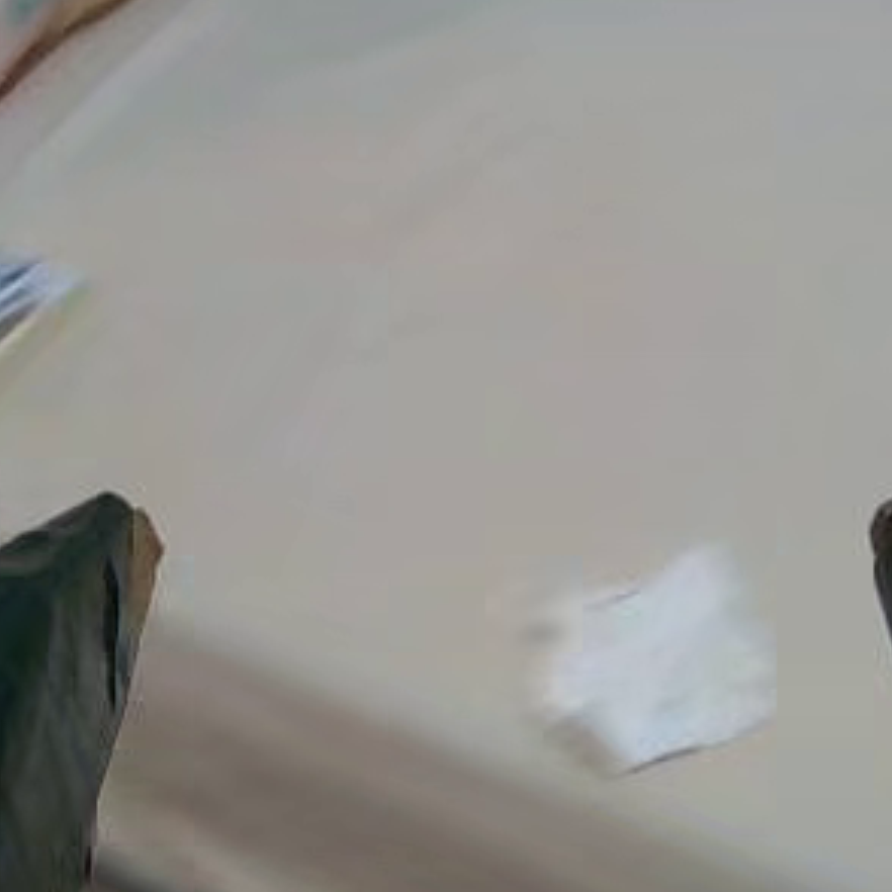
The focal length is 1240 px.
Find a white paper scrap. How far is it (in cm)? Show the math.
Pixel: (662, 669)
Endpoints: (543, 710), (760, 624)
Span in pixels = sqrt((760 - 543)^2 + (710 - 624)^2) = 233 px
Real span: about 9.2 cm
Depth = focal length * real span / span in pixels = 1240 * 9.2 / 233 = 49.0 cm
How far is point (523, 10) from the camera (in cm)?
84.3
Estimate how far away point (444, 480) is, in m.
0.55
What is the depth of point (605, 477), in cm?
53.9
